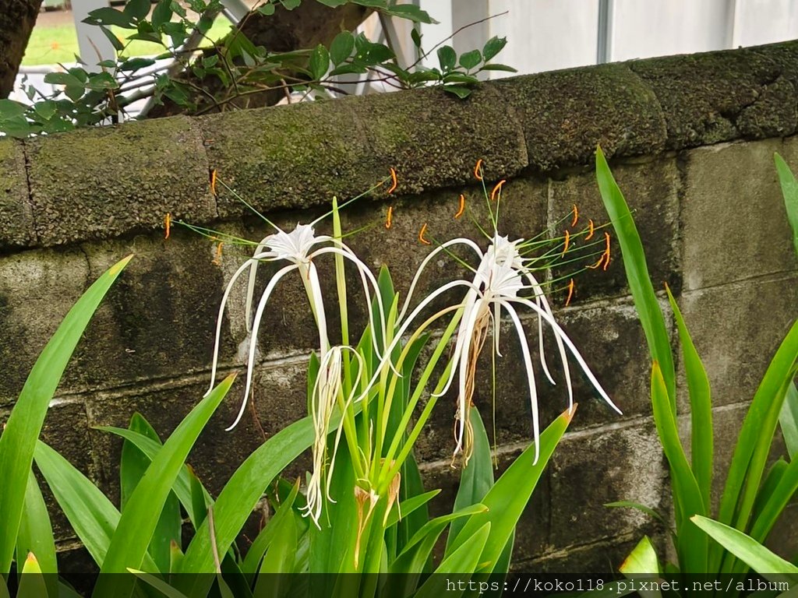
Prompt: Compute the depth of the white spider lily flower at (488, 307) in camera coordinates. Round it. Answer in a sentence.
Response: In camera coordinates, the white spider lily flower at (488, 307) has a depth of 107 centimetres.

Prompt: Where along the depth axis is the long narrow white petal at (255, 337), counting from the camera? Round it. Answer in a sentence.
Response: The camera depth at the long narrow white petal at (255, 337) is 110 centimetres.

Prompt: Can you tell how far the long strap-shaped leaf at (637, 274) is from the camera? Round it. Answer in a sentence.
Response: The long strap-shaped leaf at (637, 274) has a depth from the camera of 144 centimetres.

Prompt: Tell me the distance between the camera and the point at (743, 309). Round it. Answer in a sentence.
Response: The point at (743, 309) sits 167 centimetres from the camera.

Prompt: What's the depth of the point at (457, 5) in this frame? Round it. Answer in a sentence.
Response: From where the picture was taken, the point at (457, 5) is about 212 centimetres away.

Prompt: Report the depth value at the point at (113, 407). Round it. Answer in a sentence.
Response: The point at (113, 407) is at a depth of 147 centimetres.

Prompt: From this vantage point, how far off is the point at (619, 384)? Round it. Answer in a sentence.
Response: The point at (619, 384) has a depth from the camera of 166 centimetres.

